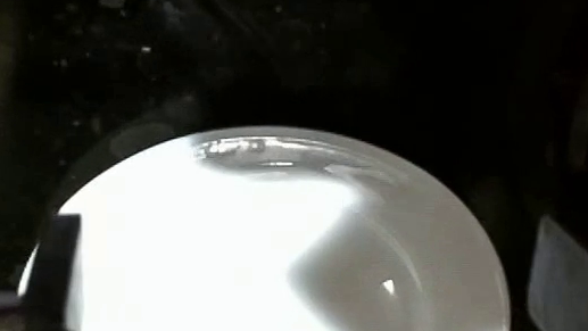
depth of the plate at column 445, row 240
No need to be exact. Don't use digits. (Use "absent" if it's out of view.)

thirty-eight centimetres

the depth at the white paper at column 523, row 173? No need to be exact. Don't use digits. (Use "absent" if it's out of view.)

absent

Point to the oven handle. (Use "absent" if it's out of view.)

absent

Does the gap between the lens and the spot at pixel column 487, row 215 exceed 20 centimetres? Yes or no?

yes

Compute the depth of the spot at pixel column 262, row 33 in camera coordinates. No need to be exact. Don't use digits.

thirty-four centimetres

